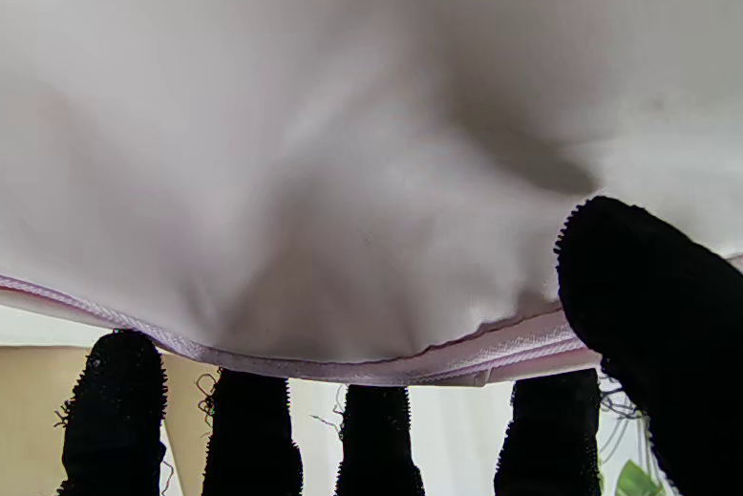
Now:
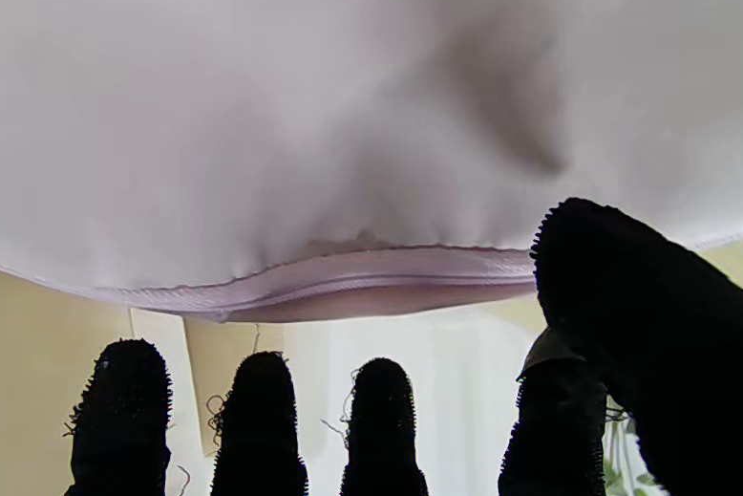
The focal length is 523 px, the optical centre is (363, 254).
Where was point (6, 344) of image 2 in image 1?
out of view
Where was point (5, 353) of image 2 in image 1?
out of view
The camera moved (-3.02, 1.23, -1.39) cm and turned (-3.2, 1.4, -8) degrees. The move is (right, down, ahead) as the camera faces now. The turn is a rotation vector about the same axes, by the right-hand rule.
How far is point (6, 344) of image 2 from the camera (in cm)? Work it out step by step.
Match in image 1: out of view, so can't triangulate
Estimated depth ~ 28.0 cm
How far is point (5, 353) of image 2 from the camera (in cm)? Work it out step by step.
Match in image 1: out of view, so can't triangulate
Estimated depth ~ 27.9 cm
